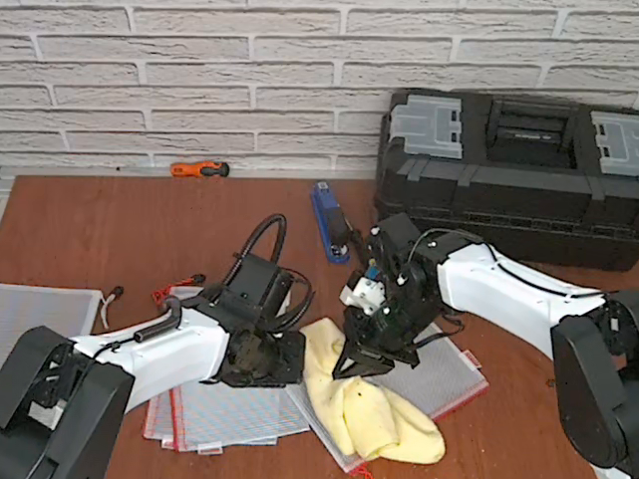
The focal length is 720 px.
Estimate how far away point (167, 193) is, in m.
1.208
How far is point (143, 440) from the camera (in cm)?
93.1
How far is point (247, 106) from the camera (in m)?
1.165
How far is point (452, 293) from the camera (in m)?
0.746
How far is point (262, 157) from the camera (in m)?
1.243
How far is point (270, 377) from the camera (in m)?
0.867
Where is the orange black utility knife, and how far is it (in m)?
(179, 166), 1.243 m
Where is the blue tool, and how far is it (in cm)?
(338, 229), 108.1 cm
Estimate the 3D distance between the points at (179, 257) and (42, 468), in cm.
63.4
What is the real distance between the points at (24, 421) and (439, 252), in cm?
44.4
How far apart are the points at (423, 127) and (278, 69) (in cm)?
24.3
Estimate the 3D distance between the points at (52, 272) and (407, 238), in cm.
56.6
